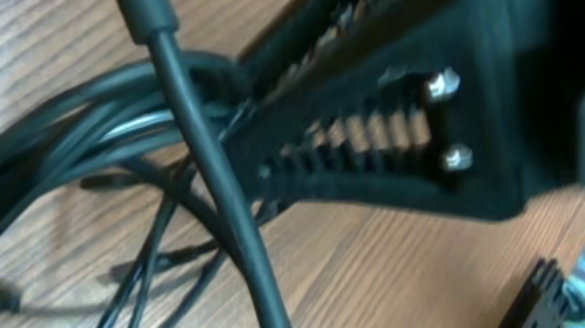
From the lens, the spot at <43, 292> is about 29.5 cm away.
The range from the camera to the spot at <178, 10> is 36.4 cm.
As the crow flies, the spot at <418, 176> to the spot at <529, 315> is 47.4 cm.
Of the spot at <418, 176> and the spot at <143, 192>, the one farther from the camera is the spot at <143, 192>.
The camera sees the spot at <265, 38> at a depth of 15.8 cm.
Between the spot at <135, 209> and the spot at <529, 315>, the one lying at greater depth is the spot at <529, 315>.
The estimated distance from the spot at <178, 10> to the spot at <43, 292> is 19.8 cm.
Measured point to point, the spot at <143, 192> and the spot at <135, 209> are 1.2 cm apart.
